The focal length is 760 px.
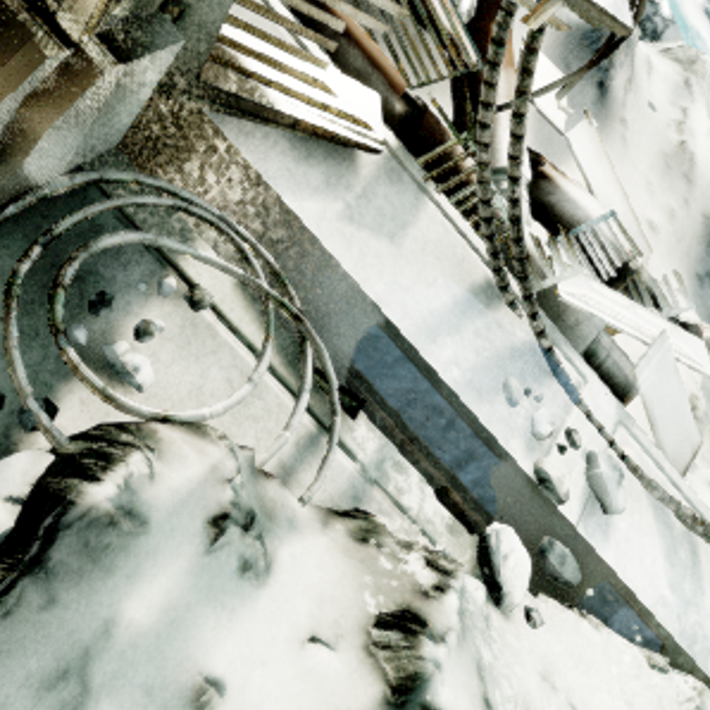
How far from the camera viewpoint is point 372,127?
2375 millimetres

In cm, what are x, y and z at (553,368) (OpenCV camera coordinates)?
(68, 4, 253)

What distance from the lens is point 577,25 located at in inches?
170

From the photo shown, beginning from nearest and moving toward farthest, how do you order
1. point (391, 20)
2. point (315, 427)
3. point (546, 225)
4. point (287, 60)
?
point (315, 427), point (287, 60), point (391, 20), point (546, 225)

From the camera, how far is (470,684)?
5.28ft

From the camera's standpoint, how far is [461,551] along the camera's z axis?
2054 millimetres

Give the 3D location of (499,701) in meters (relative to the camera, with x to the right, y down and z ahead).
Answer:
(0.33, 0.77, 1.73)

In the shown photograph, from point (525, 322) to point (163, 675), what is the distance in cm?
161

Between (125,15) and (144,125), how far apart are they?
0.49 meters

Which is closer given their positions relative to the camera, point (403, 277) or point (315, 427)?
point (315, 427)

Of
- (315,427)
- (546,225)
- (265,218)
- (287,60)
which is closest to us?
(315,427)

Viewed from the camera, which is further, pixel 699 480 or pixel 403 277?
pixel 699 480

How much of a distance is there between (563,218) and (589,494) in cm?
127

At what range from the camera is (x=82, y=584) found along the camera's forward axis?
1386 millimetres

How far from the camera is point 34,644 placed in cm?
136

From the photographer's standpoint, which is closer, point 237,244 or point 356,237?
point 237,244

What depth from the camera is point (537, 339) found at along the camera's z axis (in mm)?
2511

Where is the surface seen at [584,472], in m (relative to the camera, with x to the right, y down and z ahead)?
(0.76, 0.38, 2.46)

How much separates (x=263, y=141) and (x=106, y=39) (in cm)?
73

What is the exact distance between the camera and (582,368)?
2.67 metres

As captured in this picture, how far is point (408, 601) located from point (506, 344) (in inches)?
41.6

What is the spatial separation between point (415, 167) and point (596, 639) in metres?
1.57

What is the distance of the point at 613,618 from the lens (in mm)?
2281
